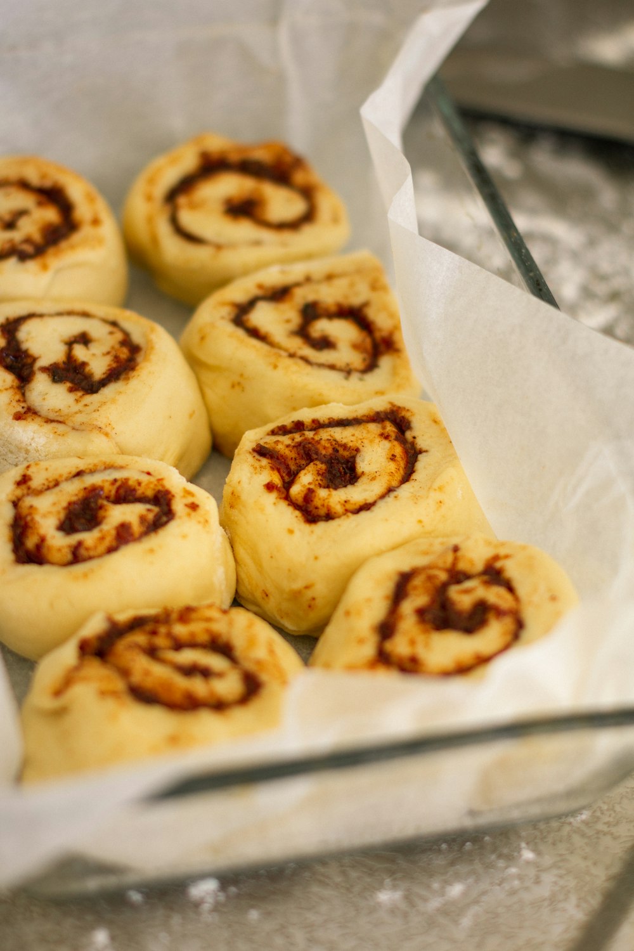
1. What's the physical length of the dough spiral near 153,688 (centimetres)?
6.5cm.
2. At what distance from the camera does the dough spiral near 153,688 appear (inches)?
12.9in.
